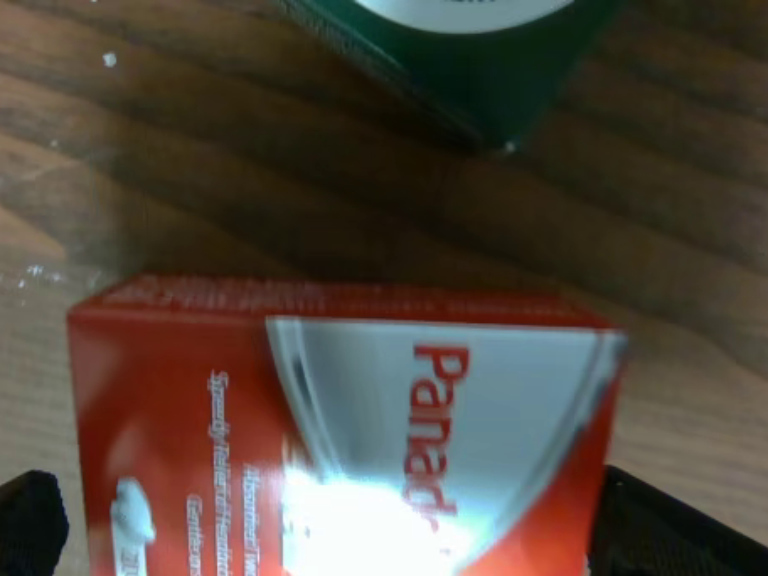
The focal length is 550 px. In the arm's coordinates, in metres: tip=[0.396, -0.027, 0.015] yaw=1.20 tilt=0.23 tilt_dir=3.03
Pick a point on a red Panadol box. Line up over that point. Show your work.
Red Panadol box: at (344, 435)
Going straight down, the gripper lands at: (303, 498)
Offset right in the image ≈ 0.006 m
Offset up in the image ≈ 0.015 m
Image right, in the arm's axes = (cos(yaw), sin(yaw)) = (cos(1.20), sin(1.20)) = (0.362, 0.932)
Image up, in the arm's axes = (-sin(yaw), cos(yaw)) = (-0.932, 0.362)
Move = offset right × image right + offset up × image up = 0.006 × (0.362, 0.932) + 0.015 × (-0.932, 0.362) = (-0.012, 0.011) m
New position = tip + move = (0.396, -0.027) + (-0.012, 0.011) = (0.384, -0.016) m
Length of the move = √((-0.012)² + 0.011²) = 0.016 m
Lined up before the move (within 0.02 m)? 0.016 < 0.02, so yes
